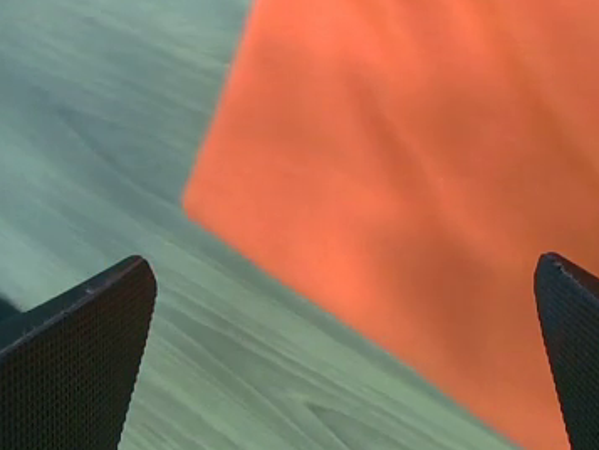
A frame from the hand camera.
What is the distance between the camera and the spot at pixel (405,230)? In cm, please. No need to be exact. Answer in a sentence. The spot at pixel (405,230) is at a depth of 19 centimeters.
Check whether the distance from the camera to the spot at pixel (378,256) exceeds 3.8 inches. Yes.
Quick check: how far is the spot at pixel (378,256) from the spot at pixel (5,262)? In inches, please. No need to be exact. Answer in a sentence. In the real scene, the spot at pixel (378,256) and the spot at pixel (5,262) are separated by 10 inches, point to point.
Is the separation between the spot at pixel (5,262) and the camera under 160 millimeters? No.
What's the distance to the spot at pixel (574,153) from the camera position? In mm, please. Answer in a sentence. The distance between the lens and the spot at pixel (574,153) is 164 millimeters.
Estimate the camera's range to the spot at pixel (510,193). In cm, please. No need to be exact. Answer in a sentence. Measured from the camera, the spot at pixel (510,193) is 17 centimeters away.
